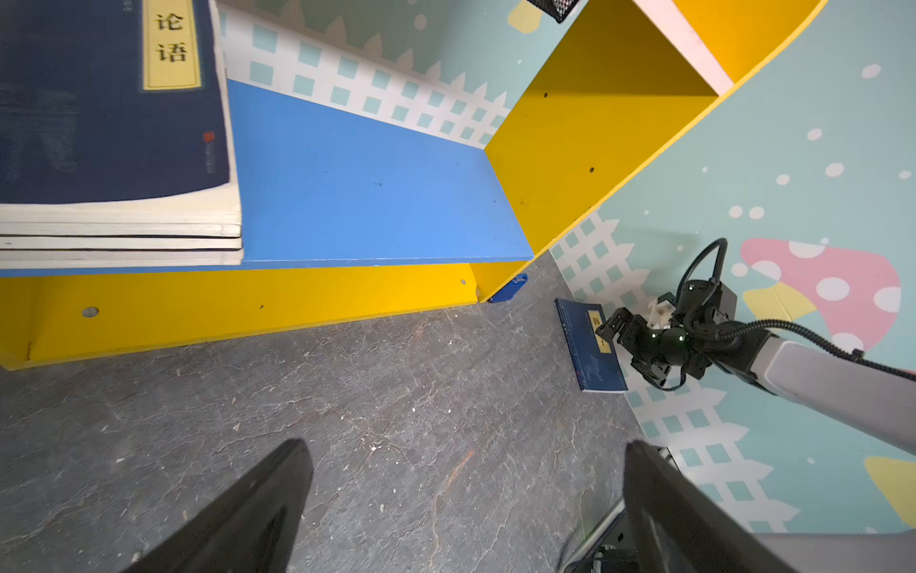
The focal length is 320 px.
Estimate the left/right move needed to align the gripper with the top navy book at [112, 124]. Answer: Around 7.7 in to the left.
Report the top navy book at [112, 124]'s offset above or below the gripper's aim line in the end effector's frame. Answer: It's 3.1 in up in the gripper's frame.
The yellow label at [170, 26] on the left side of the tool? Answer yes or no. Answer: Yes.
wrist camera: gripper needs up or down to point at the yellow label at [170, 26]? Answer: Looks like up.
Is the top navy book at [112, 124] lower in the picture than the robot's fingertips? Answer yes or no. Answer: No.
